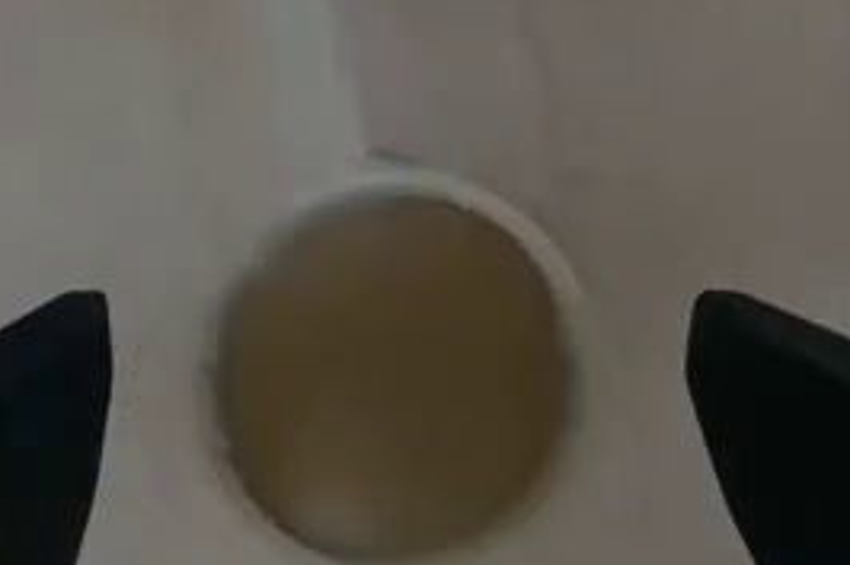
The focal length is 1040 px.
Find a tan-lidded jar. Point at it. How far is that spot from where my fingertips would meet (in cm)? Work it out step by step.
Where the fingertips would meet: pixel (401, 334), depth ≈ 10.9 cm
Tan-lidded jar: pixel (397, 365), depth ≈ 14.2 cm
Forward = object depth − fingertip depth = 14.2 − 10.9 = 3.3 cm
Right of the fingertips ≈ 0.3 cm
Down from the fingertips ≈ 1.0 cm
Total distance = √(forward² + right² + down²) = √(3.3² + 0.3² + 1.0²) = 3.5 cm
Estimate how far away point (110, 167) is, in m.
0.268
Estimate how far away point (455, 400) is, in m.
0.141
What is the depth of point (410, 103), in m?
0.258
